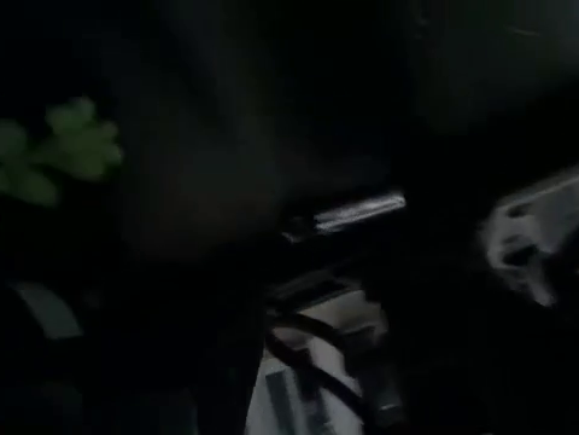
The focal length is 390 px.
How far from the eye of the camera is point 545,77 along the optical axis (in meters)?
0.11

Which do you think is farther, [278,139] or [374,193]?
[374,193]

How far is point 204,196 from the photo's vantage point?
0.387ft

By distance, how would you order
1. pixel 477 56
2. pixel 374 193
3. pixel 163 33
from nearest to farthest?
pixel 163 33, pixel 477 56, pixel 374 193

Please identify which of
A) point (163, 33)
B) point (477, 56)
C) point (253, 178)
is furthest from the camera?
point (253, 178)

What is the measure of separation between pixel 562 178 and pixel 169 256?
0.14 m

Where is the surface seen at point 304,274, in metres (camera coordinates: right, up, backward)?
(0.006, -0.023, -0.159)

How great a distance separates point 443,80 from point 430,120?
0.055 feet

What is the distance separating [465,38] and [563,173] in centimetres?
6.9

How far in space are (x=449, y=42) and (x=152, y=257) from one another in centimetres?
11.4

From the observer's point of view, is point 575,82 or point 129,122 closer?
point 129,122

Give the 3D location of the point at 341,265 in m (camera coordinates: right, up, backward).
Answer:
(0.021, -0.019, -0.157)

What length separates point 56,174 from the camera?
0.08 metres

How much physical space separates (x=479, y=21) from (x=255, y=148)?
60 mm

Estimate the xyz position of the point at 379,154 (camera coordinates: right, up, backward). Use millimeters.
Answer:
(29, 20, -124)

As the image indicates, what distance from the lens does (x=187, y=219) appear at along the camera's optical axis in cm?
12.7

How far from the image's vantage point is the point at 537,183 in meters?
0.13

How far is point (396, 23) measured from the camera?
0.08 meters

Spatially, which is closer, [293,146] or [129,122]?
[129,122]

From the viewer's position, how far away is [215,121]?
0.09 meters

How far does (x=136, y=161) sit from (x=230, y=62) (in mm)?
35

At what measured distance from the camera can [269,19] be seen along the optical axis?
0.07 meters

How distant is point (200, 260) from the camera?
15.5 cm
